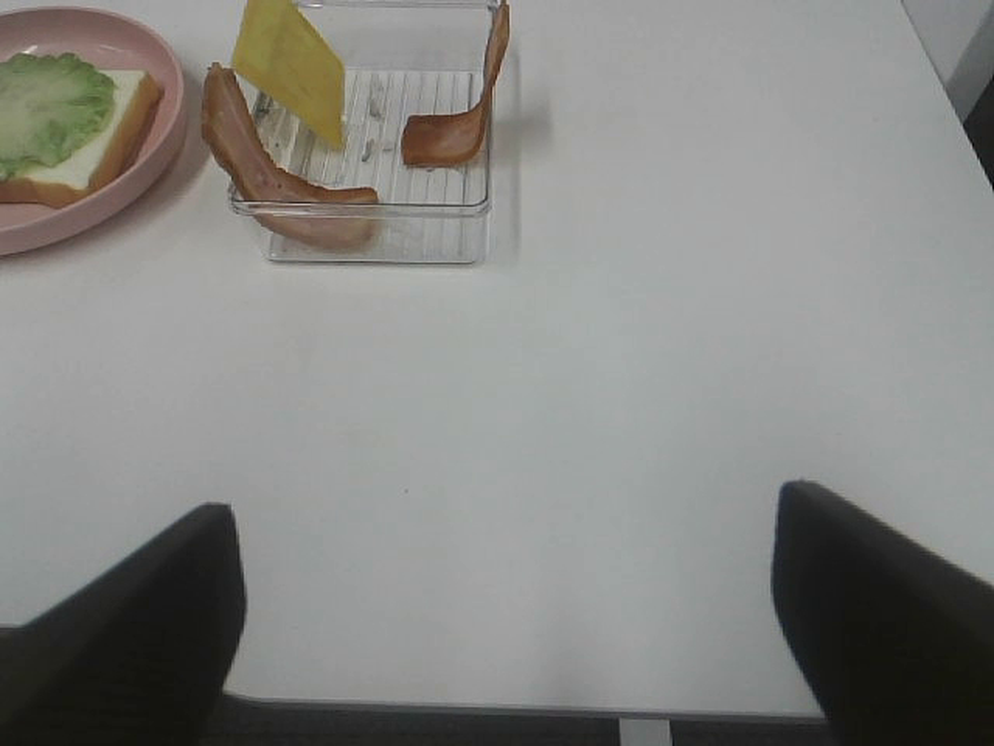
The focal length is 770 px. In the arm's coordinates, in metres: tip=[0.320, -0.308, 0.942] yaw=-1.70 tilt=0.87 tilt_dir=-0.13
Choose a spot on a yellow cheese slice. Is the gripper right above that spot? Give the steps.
Yellow cheese slice: pixel (289, 67)
Going straight down, the gripper lands at: (481, 685)
Offset right in the image ≈ -0.111 m
Offset up in the image ≈ 0.329 m
Image right, in the arm's axes = (cos(yaw), sin(yaw)) = (cos(-1.70), sin(-1.70)) = (-0.129, -0.992)
Image up, in the arm's axes = (-sin(yaw), cos(yaw)) = (0.992, -0.129)
Move = offset right × image right + offset up × image up = -0.111 × (-0.129, -0.992) + 0.329 × (0.992, -0.129) = (0.341, 0.068) m
New position = tip + move = (0.320, -0.308) + (0.341, 0.068) = (0.661, -0.240) m
Distance to move = √(0.341² + 0.068²) = 0.348 m
Lined up (within 0.02 m)? 0.348 ≥ 0.02, so no
